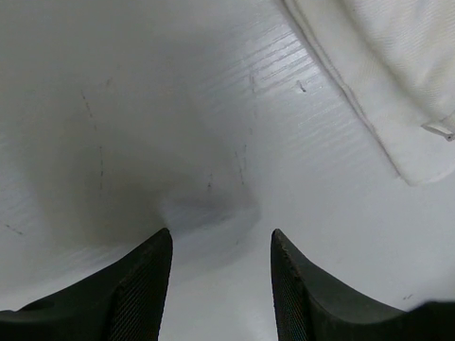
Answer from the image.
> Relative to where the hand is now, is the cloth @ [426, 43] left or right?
right
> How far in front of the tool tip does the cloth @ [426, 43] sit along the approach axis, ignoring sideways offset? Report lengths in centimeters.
3.2 cm
